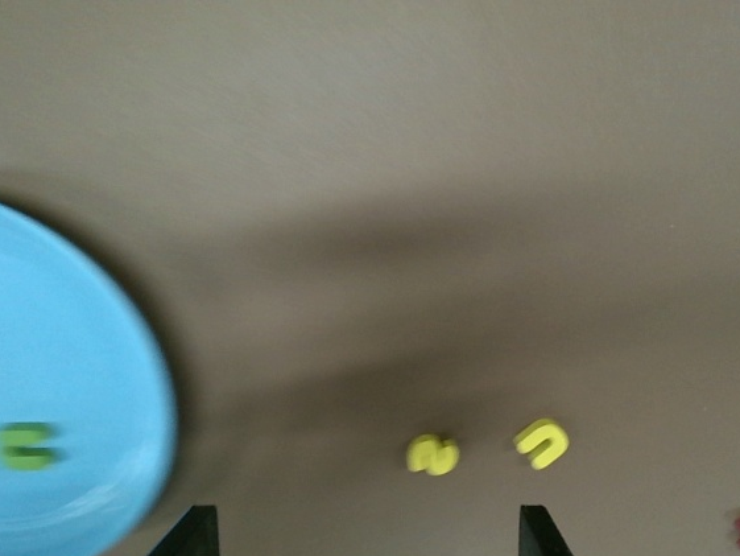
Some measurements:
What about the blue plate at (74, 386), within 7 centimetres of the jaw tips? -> no
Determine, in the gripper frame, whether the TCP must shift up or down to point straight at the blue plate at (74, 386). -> up
